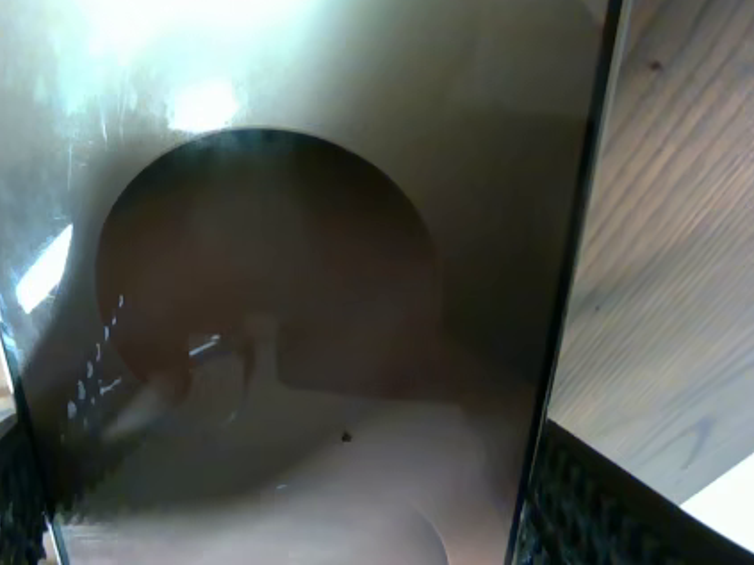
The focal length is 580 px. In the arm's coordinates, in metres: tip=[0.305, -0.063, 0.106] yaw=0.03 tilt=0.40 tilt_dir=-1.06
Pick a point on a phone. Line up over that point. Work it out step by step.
Phone: at (271, 111)
Spot straight below the gripper: (287, 450)
Offset right in the picture: about 0.002 m
Offset up in the picture: about 0.049 m
Picture right, in the arm's axes = (cos(yaw), sin(yaw)) = (cos(0.03), sin(0.03)) = (1.000, 0.030)
Picture up, in the arm's axes = (-sin(yaw), cos(yaw)) = (-0.030, 1.000)
Move = offset right * picture right + offset up * picture up = 0.002 * (1.000, 0.030) + 0.049 * (-0.030, 1.000) = (0.001, 0.049) m
New position = tip + move = (0.305, -0.063) + (0.001, 0.049) = (0.306, -0.014) m
Length of the move = sqrt(0.001^2 + 0.049^2) = 0.049 m
Lined up before moving (within 0.02 m)? 0.049 >= 0.02, so no
